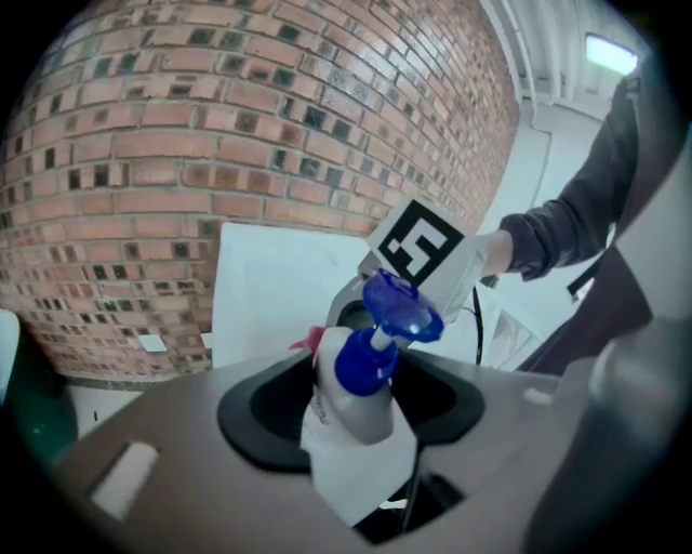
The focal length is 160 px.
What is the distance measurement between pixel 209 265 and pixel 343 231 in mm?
416

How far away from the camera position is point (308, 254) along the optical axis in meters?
0.413

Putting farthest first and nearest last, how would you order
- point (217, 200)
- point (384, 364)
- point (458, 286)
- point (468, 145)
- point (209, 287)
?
point (468, 145)
point (209, 287)
point (217, 200)
point (458, 286)
point (384, 364)

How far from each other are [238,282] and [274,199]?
0.754 feet

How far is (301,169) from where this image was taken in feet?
1.166

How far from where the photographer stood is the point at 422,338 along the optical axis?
0.176 feet

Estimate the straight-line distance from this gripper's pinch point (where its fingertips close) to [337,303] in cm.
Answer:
8.7

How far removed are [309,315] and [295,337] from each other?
0.055 meters

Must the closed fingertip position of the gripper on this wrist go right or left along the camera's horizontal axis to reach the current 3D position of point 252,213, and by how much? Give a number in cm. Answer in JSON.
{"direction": "left", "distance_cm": 24.0}

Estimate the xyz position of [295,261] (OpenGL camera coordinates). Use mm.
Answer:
(-122, 31, -377)

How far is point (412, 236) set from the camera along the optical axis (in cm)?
11.7

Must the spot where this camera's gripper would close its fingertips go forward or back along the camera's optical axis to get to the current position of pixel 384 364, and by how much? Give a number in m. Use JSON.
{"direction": "back", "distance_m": 0.044}

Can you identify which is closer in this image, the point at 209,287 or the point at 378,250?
the point at 378,250

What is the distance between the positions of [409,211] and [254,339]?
0.762 feet

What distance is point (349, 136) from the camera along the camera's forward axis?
359 millimetres

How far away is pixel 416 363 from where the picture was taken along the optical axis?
0.064 meters

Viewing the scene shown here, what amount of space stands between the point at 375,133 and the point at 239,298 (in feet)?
1.758

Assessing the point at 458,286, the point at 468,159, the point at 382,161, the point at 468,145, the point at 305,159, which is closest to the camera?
the point at 458,286

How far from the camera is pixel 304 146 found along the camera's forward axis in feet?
1.065

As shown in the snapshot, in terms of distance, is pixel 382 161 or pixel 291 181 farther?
pixel 382 161

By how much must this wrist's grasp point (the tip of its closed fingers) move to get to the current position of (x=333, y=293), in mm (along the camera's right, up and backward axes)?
(-38, 10, -248)

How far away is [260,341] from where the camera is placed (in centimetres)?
19.6

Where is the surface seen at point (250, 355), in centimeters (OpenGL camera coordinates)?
(-11.8, -9.9, -17.0)

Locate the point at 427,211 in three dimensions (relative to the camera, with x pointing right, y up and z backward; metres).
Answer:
(0.059, 0.046, -0.109)

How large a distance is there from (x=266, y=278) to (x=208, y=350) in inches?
20.86

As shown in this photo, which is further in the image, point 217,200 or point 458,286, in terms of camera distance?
point 217,200

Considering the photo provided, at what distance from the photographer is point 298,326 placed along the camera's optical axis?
0.254 metres
